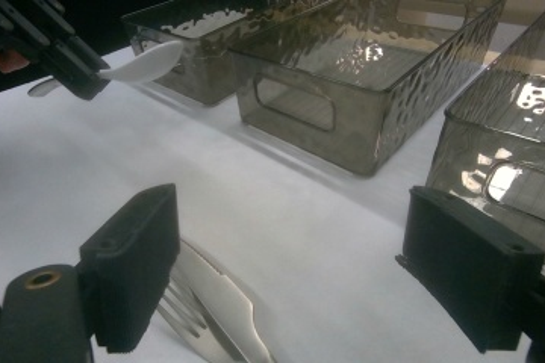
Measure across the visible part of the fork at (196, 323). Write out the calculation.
True size ≈ 1.9 cm
Endpoints: (182, 335), (209, 314)
Size in pixels = √((209 − 182)² + (335 − 314)²) = 34 px
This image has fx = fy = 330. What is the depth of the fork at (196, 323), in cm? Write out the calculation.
Distance = focal length × true size ÷ size in pixels = 330 × 1.9 ÷ 34 = 18.4 cm
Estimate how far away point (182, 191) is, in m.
0.27
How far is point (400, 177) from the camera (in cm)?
26.1
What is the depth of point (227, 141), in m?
0.32
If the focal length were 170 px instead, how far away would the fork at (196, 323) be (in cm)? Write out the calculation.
Distance = focal length × true size ÷ size in pixels = 170 × 1.9 ÷ 34 = 9.5 cm
